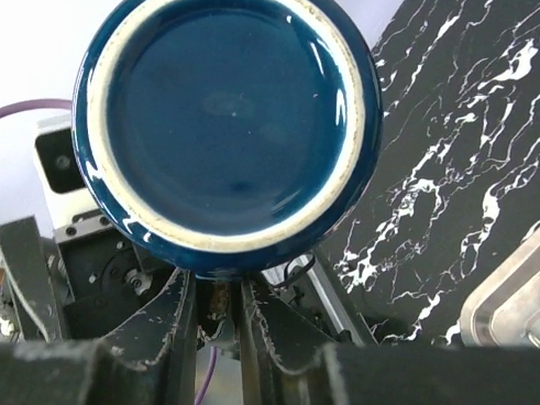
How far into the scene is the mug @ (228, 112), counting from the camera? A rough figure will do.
11 cm
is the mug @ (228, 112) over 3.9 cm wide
Yes
